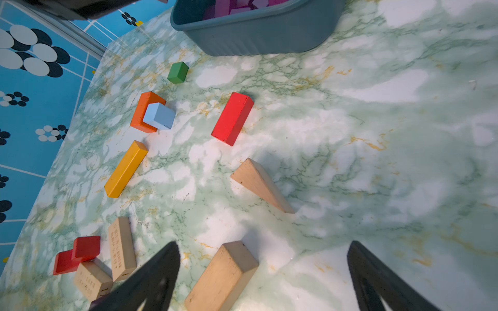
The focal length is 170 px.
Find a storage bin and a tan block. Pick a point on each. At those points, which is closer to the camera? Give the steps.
Storage bin: at (289, 27), depth: about 17.6 cm
Tan block: at (220, 285), depth: about 13.9 cm
Depths: 13.9 < 17.6
Answer: tan block
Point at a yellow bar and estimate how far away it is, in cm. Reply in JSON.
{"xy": [137, 151], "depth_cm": 28.1}
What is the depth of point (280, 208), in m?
0.138
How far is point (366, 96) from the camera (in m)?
0.166
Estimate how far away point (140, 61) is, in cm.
42.1
